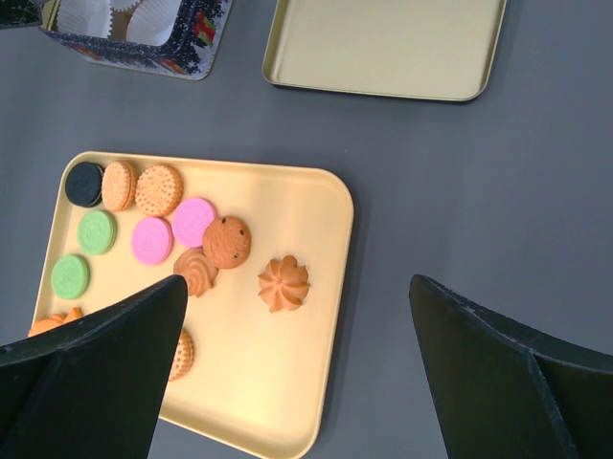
Q: quick one: gripper goes right, does it move away from the yellow tray located at (252, 391)? Write 1 for yes and 0 for no.
A: 1
Q: Looking at this shot, are the fingertips on the right side of the brown round cookie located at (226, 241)? Write 1 for yes and 0 for no.
A: 1
Q: For moving the brown round cookie to the yellow tray located at (252, 391), state the direction in the image: up or down.
A: Down.
Q: Assess: does a 7 centimetres forward motion of the gripper leave the fingertips short of the brown round cookie? Write 1 for yes and 0 for no.
A: 1
